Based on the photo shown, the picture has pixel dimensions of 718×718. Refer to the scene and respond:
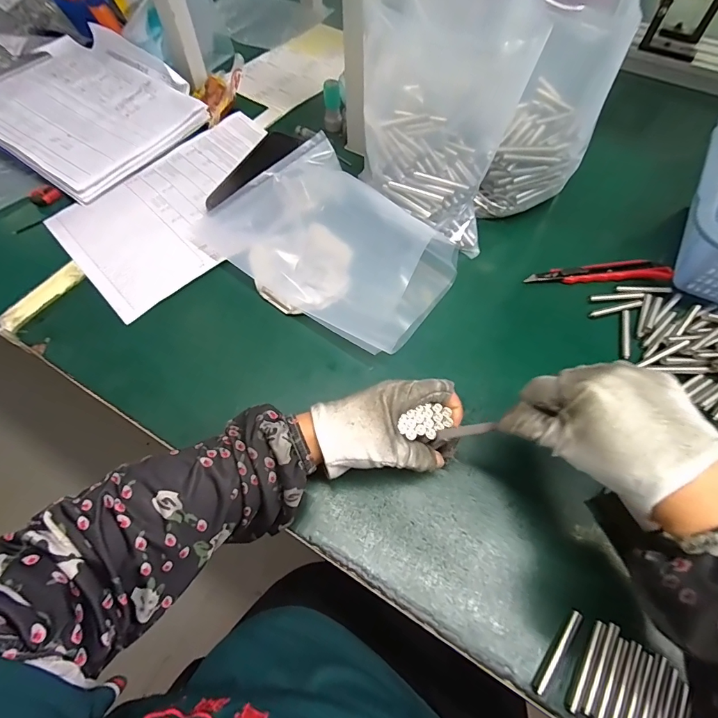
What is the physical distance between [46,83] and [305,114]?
38.3cm

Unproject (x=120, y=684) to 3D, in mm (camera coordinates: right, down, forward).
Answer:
(-143, 195, 244)

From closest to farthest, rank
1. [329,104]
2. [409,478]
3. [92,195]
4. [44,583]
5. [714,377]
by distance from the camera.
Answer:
[44,583]
[409,478]
[714,377]
[92,195]
[329,104]

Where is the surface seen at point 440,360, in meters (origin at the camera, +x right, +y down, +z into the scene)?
(0.079, 0.002, 0.401)

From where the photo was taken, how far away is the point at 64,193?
0.518 m

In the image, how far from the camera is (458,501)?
0.332m

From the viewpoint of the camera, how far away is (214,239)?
18.39 inches

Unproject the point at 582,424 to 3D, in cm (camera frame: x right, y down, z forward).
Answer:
(13.2, 3.9, 24.2)

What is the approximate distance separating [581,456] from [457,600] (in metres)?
0.141

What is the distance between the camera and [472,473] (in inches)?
13.46

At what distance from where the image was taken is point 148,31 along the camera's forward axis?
1.929 feet

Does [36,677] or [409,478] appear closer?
[36,677]

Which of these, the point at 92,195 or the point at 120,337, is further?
the point at 92,195

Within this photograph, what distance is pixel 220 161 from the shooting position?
0.543 meters

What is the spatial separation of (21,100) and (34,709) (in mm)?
746

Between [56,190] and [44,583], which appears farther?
[56,190]

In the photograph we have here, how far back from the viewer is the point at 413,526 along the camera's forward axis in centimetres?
32.3

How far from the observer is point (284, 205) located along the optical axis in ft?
1.511

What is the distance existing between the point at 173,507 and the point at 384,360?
21.8cm

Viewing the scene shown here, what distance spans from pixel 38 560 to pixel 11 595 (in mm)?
28

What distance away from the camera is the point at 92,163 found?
515 mm

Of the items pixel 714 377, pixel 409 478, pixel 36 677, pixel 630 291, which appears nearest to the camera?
pixel 36 677

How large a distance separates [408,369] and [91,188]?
1.479 feet
